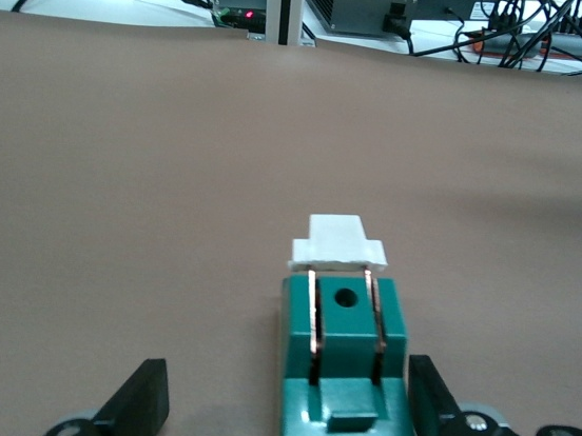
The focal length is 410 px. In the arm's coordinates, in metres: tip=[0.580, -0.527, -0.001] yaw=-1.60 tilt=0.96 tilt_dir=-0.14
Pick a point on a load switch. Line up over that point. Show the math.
Load switch: pixel (344, 344)
Spot straight below the gripper: (289, 365)
Gap right in the image ≈ 0.015 m
Gap up in the image ≈ -0.011 m (measured in the arm's xy plane; from this camera angle, the point appears above the landing spot)
Image right, in the arm's axes = (cos(yaw), sin(yaw)) = (cos(-1.60), sin(-1.60)) = (-0.029, -1.000)
Image up, in the arm's axes = (-sin(yaw), cos(yaw)) = (1.000, -0.029)
Move = gap right × image right + gap up × image up = 0.015 × (-0.029, -1.000) + (-0.011) × (1.000, -0.029) = (-0.011, -0.015) m
New position = tip + move = (0.580, -0.527) + (-0.011, -0.015) = (0.569, -0.542) m
Distance to move = √((-0.011)² + (-0.015)²) = 0.019 m
Lined up before moving (within 0.02 m)? 0.019 < 0.02, so yes
